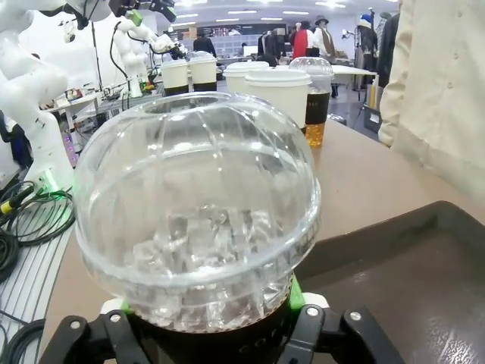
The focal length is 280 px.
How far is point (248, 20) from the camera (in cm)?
536.5
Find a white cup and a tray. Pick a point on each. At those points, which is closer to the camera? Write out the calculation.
White cup: pixel (283, 87), depth ≈ 31.3 cm
Tray: pixel (413, 267), depth ≈ 23.6 cm
Depths: 23.6 < 31.3
Closer to the camera: tray
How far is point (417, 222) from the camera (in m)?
0.274
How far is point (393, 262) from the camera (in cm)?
24.6
